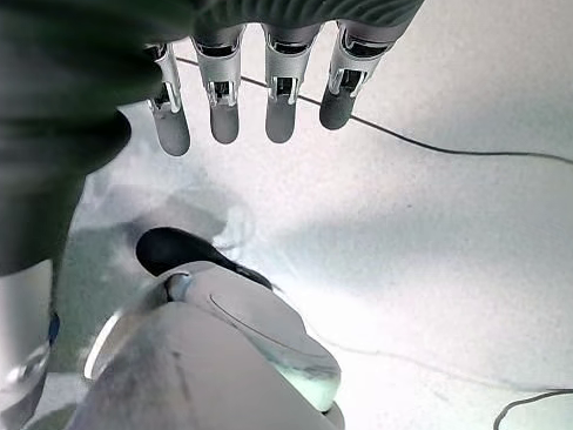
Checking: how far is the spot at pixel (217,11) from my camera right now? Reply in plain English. The camera is separated from the spot at pixel (217,11) by 8 centimeters.
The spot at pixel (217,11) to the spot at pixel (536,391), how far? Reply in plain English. The Euclidean distance from the spot at pixel (217,11) to the spot at pixel (536,391) measures 70 centimeters.
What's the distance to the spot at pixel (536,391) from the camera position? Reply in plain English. Looking through the camera, the spot at pixel (536,391) is about 58 centimeters away.
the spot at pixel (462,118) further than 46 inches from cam no
